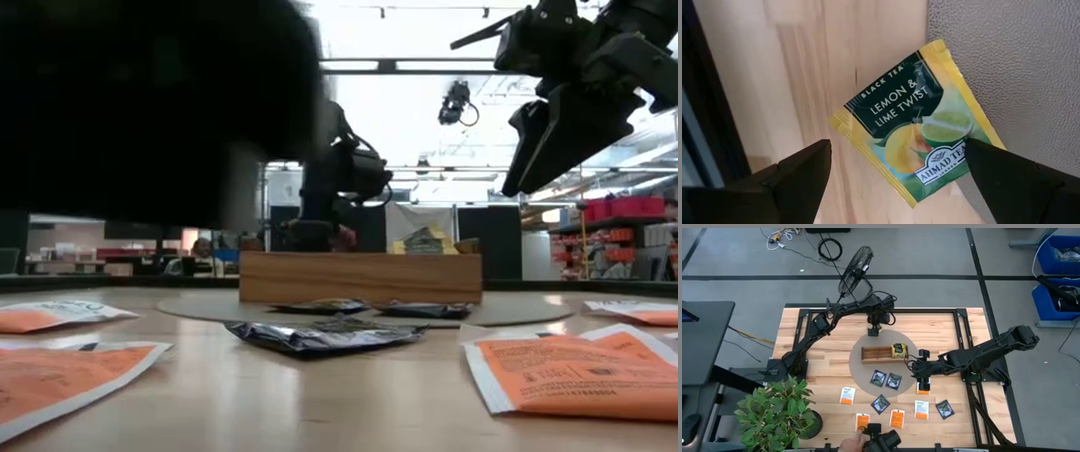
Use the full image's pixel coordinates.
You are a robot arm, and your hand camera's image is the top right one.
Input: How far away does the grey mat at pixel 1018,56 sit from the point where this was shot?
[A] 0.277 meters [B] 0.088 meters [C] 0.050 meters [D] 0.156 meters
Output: B
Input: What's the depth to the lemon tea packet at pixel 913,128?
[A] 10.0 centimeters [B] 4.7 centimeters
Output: A
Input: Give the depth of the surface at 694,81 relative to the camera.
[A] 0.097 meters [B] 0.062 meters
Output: A
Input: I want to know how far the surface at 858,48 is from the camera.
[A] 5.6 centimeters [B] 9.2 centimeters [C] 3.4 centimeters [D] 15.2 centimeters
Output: B
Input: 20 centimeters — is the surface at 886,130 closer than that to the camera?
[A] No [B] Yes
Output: B
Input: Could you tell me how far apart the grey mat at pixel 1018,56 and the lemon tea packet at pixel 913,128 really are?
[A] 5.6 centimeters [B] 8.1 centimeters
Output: A
